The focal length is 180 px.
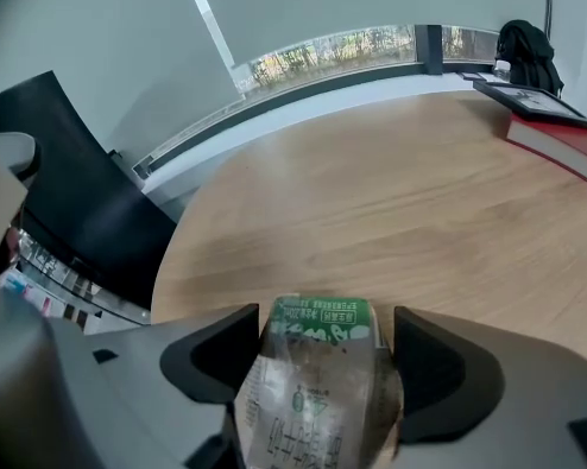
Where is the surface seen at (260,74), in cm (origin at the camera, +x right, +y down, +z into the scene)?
(-16.6, -67.5, 61.1)

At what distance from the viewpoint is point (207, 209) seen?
268mm

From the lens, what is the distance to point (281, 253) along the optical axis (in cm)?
16.6

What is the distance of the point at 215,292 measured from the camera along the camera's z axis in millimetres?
171

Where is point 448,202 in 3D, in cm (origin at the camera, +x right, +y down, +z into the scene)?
(13.6, -2.8, 12.2)

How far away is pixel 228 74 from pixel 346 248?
786 millimetres

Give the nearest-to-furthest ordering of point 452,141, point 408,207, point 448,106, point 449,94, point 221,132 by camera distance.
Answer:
1. point 408,207
2. point 452,141
3. point 448,106
4. point 449,94
5. point 221,132

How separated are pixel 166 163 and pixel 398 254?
119.0 centimetres

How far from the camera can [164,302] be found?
0.19 meters

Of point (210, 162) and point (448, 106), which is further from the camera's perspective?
point (210, 162)

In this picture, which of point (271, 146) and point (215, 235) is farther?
point (271, 146)

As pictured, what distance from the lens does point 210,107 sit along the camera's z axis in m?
0.63

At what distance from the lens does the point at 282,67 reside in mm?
605

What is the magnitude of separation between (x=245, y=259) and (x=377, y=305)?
12.7 cm

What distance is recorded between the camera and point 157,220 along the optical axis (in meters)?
0.68

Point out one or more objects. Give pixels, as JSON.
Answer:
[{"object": "green label", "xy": [322, 314]}]

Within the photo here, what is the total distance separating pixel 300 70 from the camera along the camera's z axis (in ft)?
2.06

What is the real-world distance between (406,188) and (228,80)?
2.523ft
